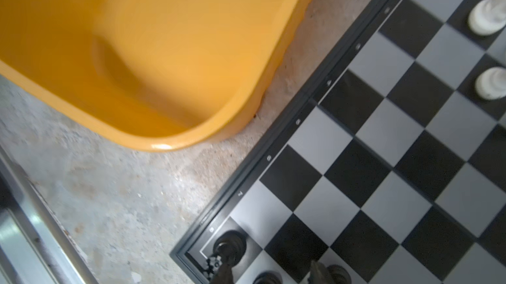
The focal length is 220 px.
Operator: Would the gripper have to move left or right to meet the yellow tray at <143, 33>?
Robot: Going by the photo, left.
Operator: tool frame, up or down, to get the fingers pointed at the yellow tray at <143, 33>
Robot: You'd move up.
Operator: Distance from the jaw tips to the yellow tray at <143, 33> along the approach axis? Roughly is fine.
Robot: Estimated 0.13 meters.
